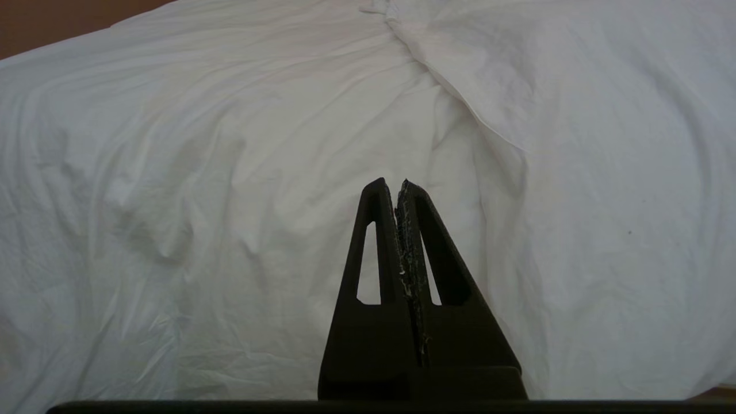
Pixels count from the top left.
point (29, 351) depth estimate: 15.6 in
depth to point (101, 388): 15.6 in
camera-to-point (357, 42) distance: 22.6 in
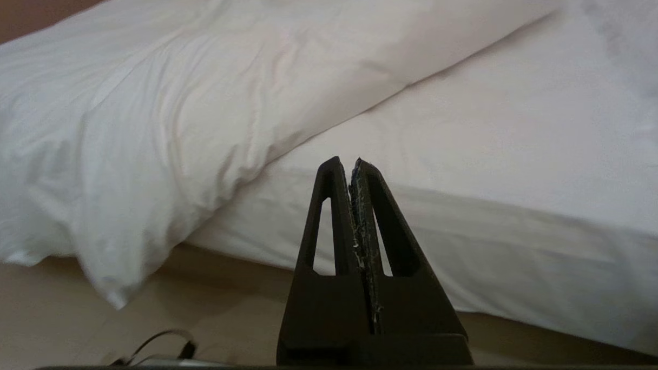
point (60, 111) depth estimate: 27.1 in
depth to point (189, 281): 41.2 in
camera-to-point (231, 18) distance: 32.9 in
